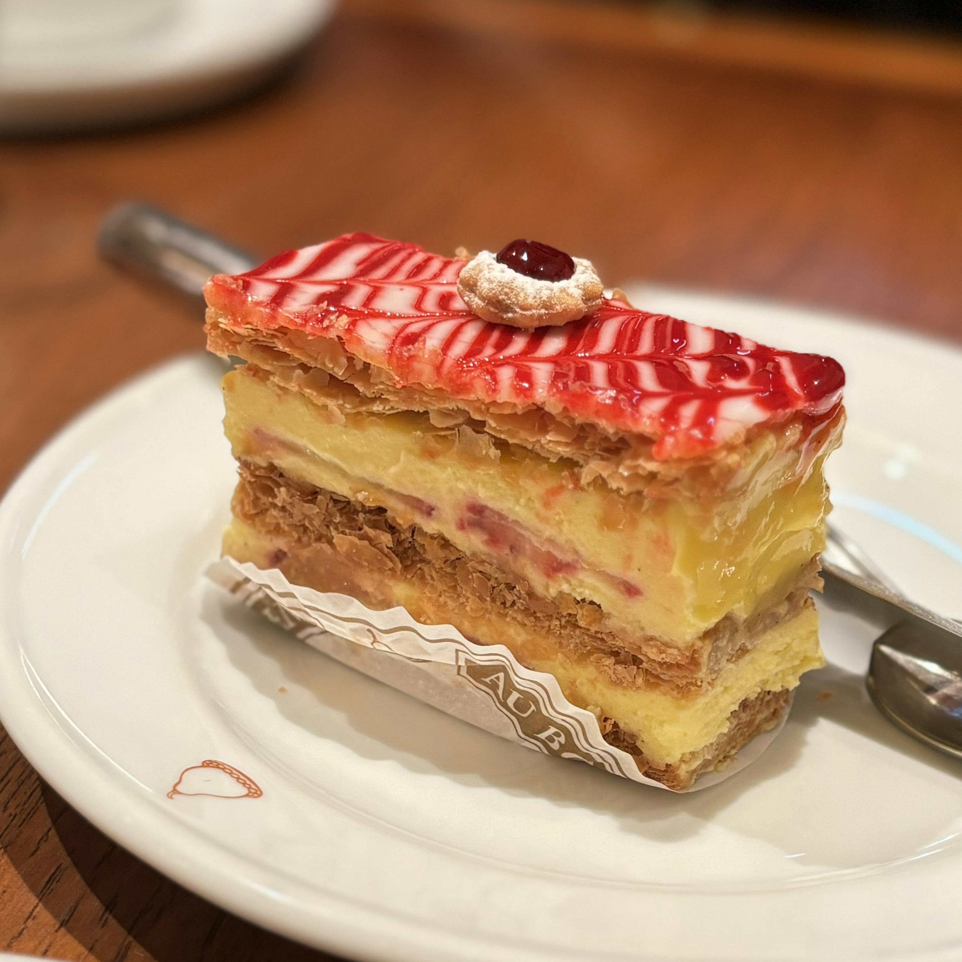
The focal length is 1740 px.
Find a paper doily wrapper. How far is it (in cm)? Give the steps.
Position in the image: (447, 673)
Edge pixels: (207, 571), (717, 783)
Size in the image = √((717 - 207)² + (783 - 571)²) = 552 px
Physical size ≈ 8.6 cm
Distance = focal length · physical size / size in the image = 1740 · 8.6 / 552 = 27.1 cm
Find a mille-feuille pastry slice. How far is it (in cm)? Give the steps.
Position in the image: (538, 479)
Edge pixels: (211, 311), (817, 623)
Size in the image = √((817 - 211)² + (623 - 311)²) = 682 px
Physical size ≈ 10.3 cm
Distance = focal length · physical size / size in the image = 1740 · 10.3 / 682 = 26.3 cm
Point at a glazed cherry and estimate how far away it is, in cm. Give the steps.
Position in the image: (536, 261)
Edge pixels: (498, 251), (573, 269)
Size in the image = √((573 - 498)² + (269 - 251)²) = 77 px
Physical size ≈ 1.2 cm
Distance = focal length · physical size / size in the image = 1740 · 1.2 / 77 = 27.1 cm
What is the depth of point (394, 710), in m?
0.277
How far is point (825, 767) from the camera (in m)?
0.267
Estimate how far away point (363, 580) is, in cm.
28.4
